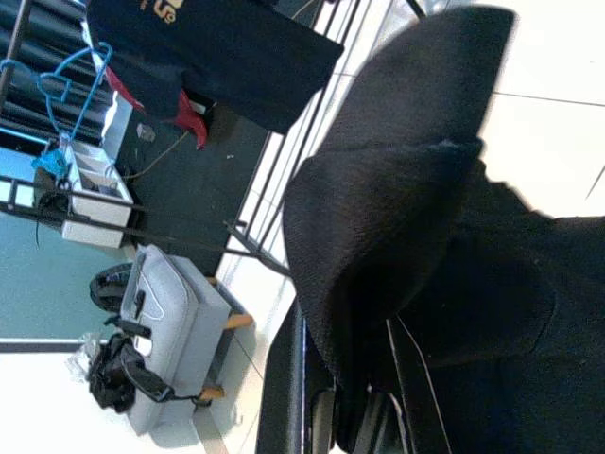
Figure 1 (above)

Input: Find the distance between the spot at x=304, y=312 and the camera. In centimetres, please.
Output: 7 centimeters.
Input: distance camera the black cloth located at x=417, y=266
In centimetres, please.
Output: 7 centimeters.
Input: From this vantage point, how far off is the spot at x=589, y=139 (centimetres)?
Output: 77 centimeters.
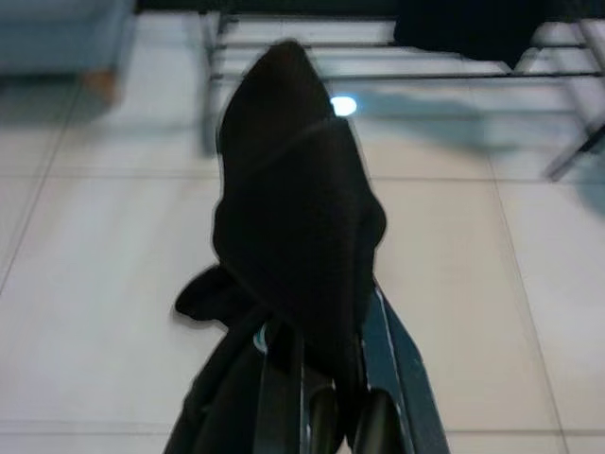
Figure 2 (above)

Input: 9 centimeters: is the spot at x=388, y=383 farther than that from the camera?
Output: Nope.
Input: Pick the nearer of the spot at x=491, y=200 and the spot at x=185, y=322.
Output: The spot at x=185, y=322.
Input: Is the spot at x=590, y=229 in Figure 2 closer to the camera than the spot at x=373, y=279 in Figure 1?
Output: Nope.
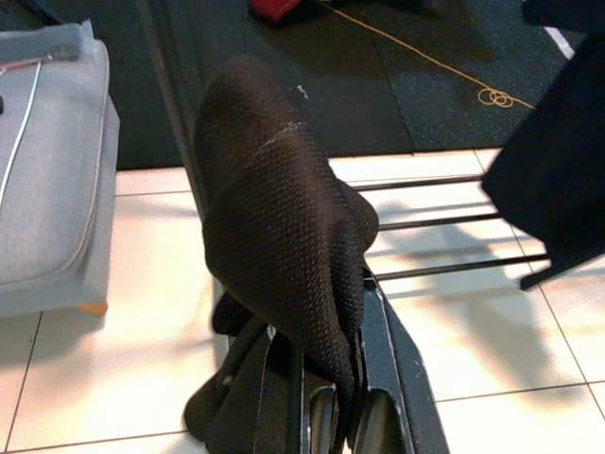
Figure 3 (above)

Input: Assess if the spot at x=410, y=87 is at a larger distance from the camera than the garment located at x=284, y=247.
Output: Yep.
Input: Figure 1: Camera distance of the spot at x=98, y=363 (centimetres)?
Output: 120 centimeters.
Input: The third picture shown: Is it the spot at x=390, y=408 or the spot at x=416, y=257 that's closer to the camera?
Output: The spot at x=390, y=408.
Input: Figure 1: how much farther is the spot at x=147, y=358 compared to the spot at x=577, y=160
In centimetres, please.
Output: 40 centimeters.
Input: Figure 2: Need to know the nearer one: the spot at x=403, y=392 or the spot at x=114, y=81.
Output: The spot at x=403, y=392.
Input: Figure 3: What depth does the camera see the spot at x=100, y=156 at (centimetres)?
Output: 59 centimeters.
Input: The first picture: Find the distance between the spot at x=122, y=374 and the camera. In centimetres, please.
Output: 118 centimeters.
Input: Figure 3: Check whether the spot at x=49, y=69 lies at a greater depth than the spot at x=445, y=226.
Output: Nope.
